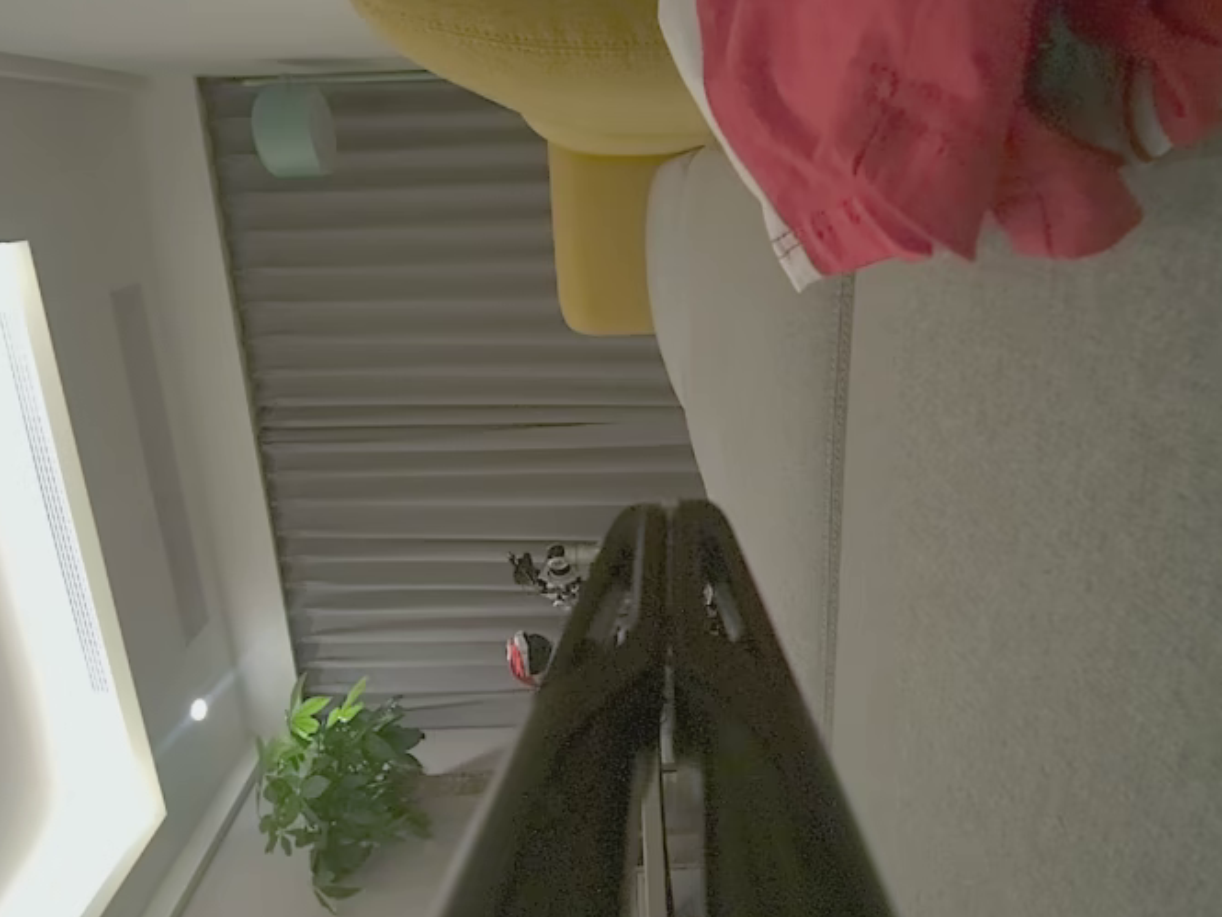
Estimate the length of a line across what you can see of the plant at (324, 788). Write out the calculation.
True span ≈ 66.9 cm
Edge pixels: (265, 835), (405, 724)
Apparent span = √((405 - 265)² + (835 - 724)²) = 179 px
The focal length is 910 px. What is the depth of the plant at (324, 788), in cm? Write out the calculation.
Distance = focal length × true span / apparent span = 910 × 66.9 / 179 = 340.1 cm
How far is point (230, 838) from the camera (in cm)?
371.2
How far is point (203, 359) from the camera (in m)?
3.820
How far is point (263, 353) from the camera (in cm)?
391.5
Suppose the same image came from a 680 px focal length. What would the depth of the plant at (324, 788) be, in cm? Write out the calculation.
Distance = focal length × true span / apparent span = 680 × 66.9 / 179 = 254.1 cm
